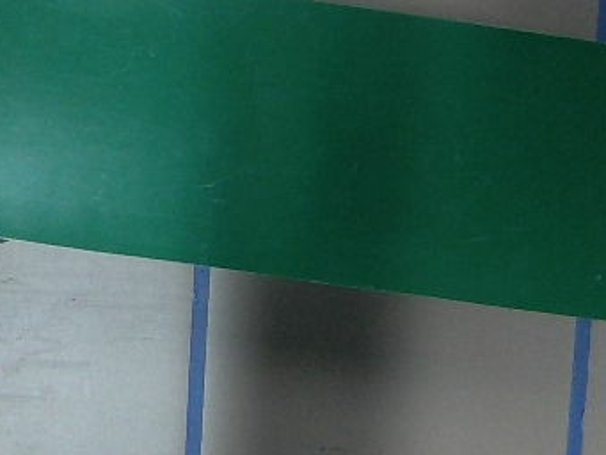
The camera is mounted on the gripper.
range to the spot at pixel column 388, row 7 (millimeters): 510
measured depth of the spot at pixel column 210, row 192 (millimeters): 439
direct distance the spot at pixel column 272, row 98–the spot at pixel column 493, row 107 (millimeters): 118
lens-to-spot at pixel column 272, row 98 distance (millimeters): 439
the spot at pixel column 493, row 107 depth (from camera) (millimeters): 450
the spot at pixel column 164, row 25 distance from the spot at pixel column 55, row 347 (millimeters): 214
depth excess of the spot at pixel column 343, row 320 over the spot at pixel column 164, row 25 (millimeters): 94
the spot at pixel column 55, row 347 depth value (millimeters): 506
